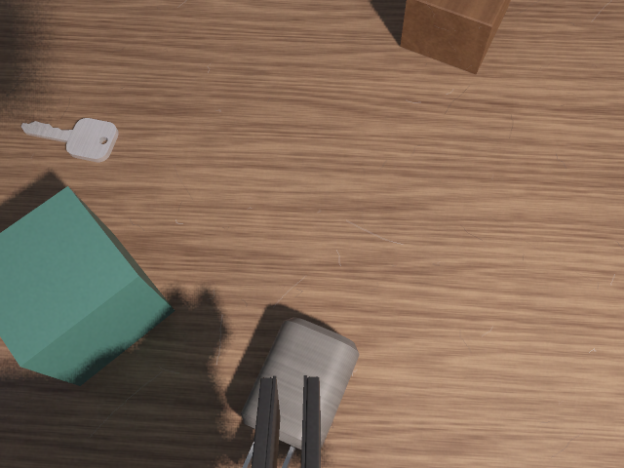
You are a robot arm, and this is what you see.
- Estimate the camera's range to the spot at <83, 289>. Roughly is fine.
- Roughly 8 inches.
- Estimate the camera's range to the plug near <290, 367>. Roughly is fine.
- Roughly 8 inches.
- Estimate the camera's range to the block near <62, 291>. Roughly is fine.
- Roughly 8 inches.
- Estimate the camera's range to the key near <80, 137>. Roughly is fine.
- Roughly 11 inches.
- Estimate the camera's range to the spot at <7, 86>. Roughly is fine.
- Roughly 11 inches.
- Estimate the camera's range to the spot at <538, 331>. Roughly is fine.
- Roughly 9 inches.
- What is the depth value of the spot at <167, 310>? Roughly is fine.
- 9 inches.
